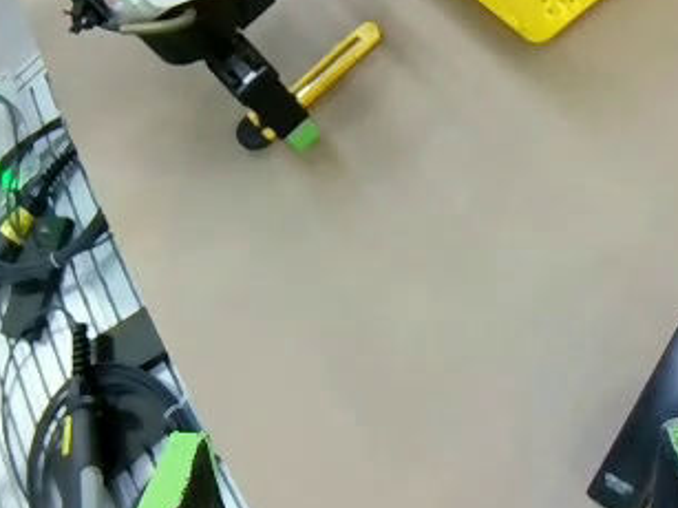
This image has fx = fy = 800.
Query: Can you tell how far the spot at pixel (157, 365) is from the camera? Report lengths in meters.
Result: about 0.780 m
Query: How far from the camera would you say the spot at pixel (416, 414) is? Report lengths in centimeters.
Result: about 50.0 cm
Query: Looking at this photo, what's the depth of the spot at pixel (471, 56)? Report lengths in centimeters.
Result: about 58.8 cm
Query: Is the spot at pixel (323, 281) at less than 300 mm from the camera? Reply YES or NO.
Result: NO
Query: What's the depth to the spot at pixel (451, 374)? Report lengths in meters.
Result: about 0.500 m
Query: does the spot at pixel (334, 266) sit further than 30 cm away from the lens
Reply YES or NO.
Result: YES
